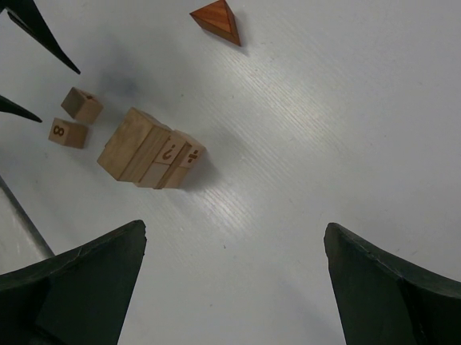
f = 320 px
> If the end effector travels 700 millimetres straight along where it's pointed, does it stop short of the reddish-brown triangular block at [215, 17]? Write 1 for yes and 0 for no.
0
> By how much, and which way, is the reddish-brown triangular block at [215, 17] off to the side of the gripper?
29 millimetres to the left
